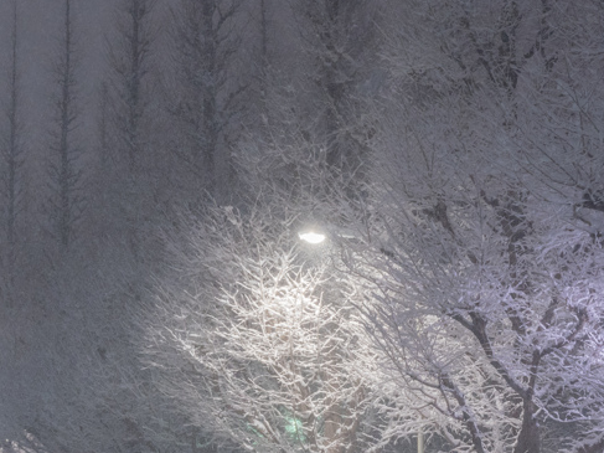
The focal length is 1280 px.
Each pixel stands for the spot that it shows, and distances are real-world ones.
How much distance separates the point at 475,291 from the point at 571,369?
1.94 m

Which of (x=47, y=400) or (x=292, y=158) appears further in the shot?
(x=47, y=400)

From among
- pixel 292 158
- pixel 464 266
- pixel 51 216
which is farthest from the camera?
pixel 51 216

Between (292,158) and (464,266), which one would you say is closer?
(464,266)

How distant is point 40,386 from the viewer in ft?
136

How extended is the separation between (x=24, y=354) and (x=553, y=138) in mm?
32506

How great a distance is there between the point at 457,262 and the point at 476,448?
11.1 feet

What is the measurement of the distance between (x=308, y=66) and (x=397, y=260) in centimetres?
925

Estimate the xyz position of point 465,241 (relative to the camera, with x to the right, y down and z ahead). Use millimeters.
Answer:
(2682, 243, 20956)

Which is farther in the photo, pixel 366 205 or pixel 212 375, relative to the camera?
pixel 212 375

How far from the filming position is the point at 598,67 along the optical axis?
1755cm

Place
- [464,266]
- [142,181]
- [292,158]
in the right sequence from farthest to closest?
[142,181]
[292,158]
[464,266]

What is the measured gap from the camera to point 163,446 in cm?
3674

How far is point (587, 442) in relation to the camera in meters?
21.2

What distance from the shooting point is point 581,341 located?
20.4m

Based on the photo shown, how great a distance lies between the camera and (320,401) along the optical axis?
93.4 feet

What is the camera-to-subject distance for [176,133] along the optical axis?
3651cm

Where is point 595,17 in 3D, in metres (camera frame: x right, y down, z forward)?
(4.00, -2.84, 17.35)

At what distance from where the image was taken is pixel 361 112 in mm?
27589

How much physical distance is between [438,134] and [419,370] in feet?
13.0

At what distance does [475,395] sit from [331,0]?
10.2 meters

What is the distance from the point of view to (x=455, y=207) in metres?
21.5

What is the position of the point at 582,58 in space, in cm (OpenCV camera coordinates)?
(402, -240, 1827)
